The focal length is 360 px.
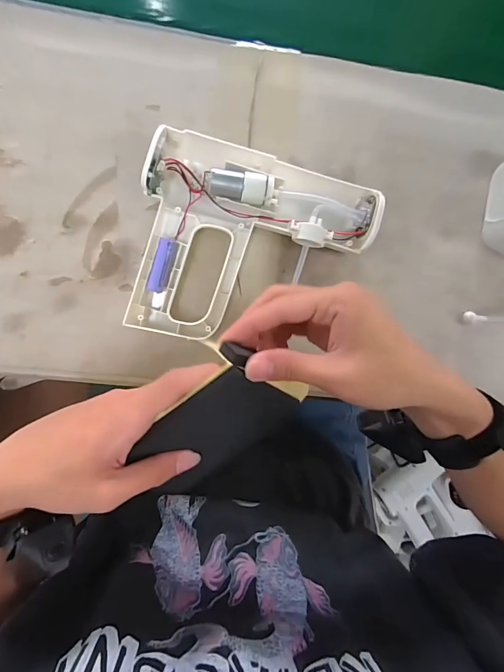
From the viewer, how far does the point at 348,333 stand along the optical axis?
0.223m

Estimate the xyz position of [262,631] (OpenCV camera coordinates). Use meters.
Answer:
(0.008, 0.239, 0.293)

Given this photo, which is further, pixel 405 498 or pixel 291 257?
pixel 405 498

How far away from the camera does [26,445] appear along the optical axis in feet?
0.732

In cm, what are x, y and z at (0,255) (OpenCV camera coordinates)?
(-23.5, -7.5, 33.8)

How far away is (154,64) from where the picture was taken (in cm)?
34.5

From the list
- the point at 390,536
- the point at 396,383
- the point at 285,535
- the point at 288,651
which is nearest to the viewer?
the point at 396,383

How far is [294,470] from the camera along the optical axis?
18.71 inches

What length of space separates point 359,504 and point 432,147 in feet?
1.486

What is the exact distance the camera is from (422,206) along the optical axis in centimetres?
39.6

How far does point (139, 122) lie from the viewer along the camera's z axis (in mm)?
344

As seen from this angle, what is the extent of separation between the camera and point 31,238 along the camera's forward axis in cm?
34.2

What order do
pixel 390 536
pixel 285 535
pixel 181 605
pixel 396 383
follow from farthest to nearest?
pixel 390 536 → pixel 285 535 → pixel 181 605 → pixel 396 383

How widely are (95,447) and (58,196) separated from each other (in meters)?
0.250

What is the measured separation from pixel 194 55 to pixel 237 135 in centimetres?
8.3

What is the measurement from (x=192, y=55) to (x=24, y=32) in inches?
5.84

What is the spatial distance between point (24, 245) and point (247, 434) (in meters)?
0.325

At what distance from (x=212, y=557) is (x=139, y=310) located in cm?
25.6

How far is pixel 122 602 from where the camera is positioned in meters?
0.303

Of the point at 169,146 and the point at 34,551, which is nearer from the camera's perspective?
the point at 34,551

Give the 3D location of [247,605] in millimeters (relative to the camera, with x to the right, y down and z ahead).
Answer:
(-5, 250, 337)

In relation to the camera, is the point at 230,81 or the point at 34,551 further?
the point at 230,81

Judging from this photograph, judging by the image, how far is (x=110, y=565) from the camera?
33.8cm
